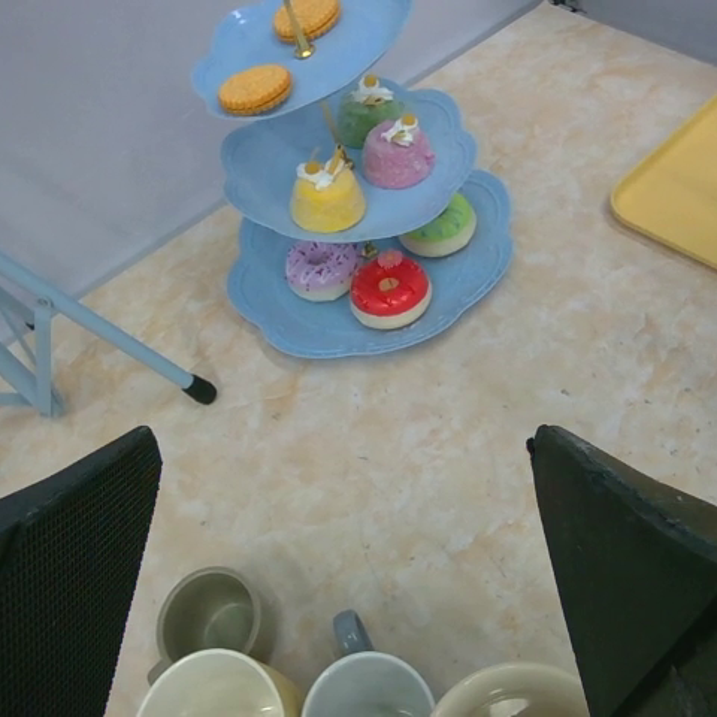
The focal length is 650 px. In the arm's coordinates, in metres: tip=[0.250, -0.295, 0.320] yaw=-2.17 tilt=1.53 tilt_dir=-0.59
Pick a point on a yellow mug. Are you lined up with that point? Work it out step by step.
Yellow mug: at (217, 686)
Where the gripper would land if it went straight down: (458, 693)
Gap right in the image ≈ -0.116 m
Gap up in the image ≈ -0.008 m
Image right, in the arm's axes = (cos(yaw), sin(yaw)) = (cos(-2.17), sin(-2.17)) = (-0.564, -0.826)
Image up, in the arm's axes = (-sin(yaw), cos(yaw)) = (0.826, -0.564)
Move = gap right * image right + gap up * image up = -0.116 * (-0.564, -0.826) + (-0.008) * (0.826, -0.564) = (0.059, 0.100) m
Target = tip + move = (0.250, -0.295) + (0.059, 0.100) = (0.309, -0.195) m
Length of the move = sqrt(0.059^2 + 0.100^2) = 0.116 m
Lined up (within 0.02 m)? 0.116 >= 0.02, so no
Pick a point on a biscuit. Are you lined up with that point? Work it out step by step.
Biscuit: at (253, 93)
Where the gripper would land if it went straight down: (458, 693)
Gap right in the image ≈ -0.076 m
Gap up in the image ≈ 0.301 m
Image right, in the arm's axes = (cos(yaw), sin(yaw)) = (cos(-2.17), sin(-2.17)) = (-0.564, -0.826)
Image up, in the arm's axes = (-sin(yaw), cos(yaw)) = (0.826, -0.564)
Move = gap right * image right + gap up * image up = -0.076 * (-0.564, -0.826) + 0.301 * (0.826, -0.564) = (0.291, -0.107) m
Target = tip + move = (0.250, -0.295) + (0.291, -0.107) = (0.541, -0.402) m
Length of the move = sqrt(0.291^2 + (-0.107)^2) = 0.310 m
Lined up (within 0.02 m)? 0.310 >= 0.02, so no
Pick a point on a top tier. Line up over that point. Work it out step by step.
Top tier: at (350, 48)
Where the gripper would land if it went straight down: (458, 693)
Gap right in the image ≈ -0.015 m
Gap up in the image ≈ 0.341 m
Image right, in the arm's axes = (cos(yaw), sin(yaw)) = (cos(-2.17), sin(-2.17)) = (-0.564, -0.826)
Image up, in the arm's axes = (-sin(yaw), cos(yaw)) = (0.826, -0.564)
Move = gap right * image right + gap up * image up = -0.015 * (-0.564, -0.826) + 0.341 * (0.826, -0.564) = (0.290, -0.180) m
Target = tip + move = (0.250, -0.295) + (0.290, -0.180) = (0.540, -0.475) m
Length of the move = sqrt(0.290^2 + (-0.180)^2) = 0.341 m
Already lined up (within 0.02 m)? 0.341 >= 0.02, so no
